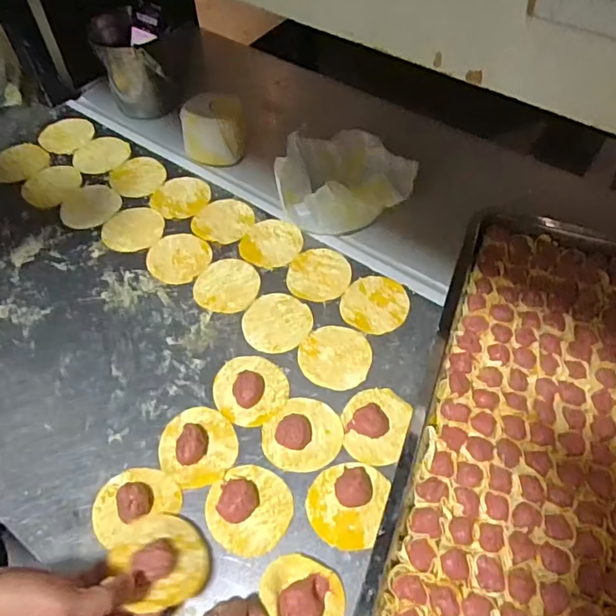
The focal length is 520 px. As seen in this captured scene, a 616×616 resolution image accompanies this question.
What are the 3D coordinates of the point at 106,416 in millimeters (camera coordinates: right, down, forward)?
(-221, 119, 571)

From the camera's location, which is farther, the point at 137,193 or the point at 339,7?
the point at 137,193

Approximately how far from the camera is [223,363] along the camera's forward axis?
0.608 meters

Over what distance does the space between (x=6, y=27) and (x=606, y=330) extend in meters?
0.919

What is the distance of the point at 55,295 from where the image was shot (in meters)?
0.660

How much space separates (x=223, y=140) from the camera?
0.765 metres

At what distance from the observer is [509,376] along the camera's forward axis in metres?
0.555

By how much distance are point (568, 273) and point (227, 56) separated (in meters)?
0.741

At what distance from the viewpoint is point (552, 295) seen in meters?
0.617

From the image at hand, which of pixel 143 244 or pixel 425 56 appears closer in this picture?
pixel 425 56

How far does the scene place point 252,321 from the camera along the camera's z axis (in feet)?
2.093

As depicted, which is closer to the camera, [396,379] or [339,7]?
[339,7]

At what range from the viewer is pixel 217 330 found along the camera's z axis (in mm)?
633

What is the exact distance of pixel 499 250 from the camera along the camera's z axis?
65.9 cm

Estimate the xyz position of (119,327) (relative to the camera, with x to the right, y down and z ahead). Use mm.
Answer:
(-229, 24, 634)

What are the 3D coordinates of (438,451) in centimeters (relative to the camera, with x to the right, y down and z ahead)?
(12.9, 14.1, 51.5)

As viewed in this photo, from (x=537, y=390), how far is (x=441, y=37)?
1.183 ft

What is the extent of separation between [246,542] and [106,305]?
33.6 centimetres

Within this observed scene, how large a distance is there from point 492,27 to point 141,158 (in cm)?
55.7

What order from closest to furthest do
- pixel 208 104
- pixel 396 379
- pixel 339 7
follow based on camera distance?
pixel 339 7, pixel 396 379, pixel 208 104

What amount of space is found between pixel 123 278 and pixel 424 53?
443 mm

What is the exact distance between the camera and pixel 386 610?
437mm

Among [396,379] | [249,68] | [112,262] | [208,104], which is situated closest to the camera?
[396,379]
